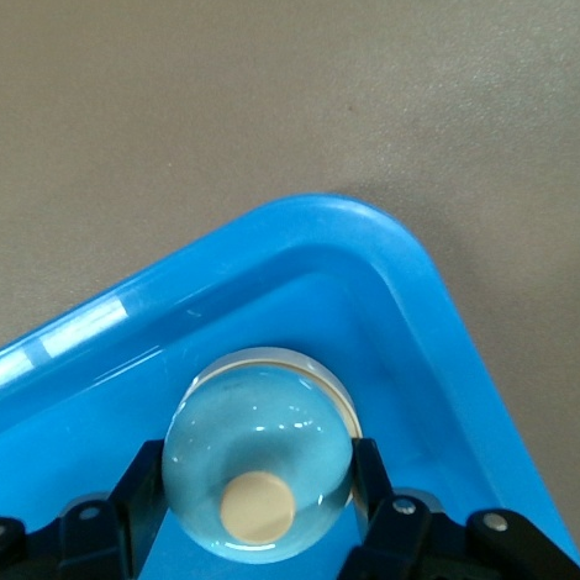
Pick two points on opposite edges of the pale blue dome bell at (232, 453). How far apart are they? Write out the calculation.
Real span ≈ 5.5 cm
Opposite edges: (162, 449), (352, 461)
Apparent span = √((352 - 162)² + (461 - 449)²) = 190 px
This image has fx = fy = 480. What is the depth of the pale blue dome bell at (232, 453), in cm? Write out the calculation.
Depth = focal length × real span / apparent span = 480 × 5.5 / 190 = 13.9 cm
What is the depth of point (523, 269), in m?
0.160
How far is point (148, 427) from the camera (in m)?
0.172
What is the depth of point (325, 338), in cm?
16.3
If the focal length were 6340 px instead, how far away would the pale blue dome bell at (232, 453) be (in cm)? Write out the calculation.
Depth = focal length × real span / apparent span = 6340 × 5.5 / 190 = 183.5 cm
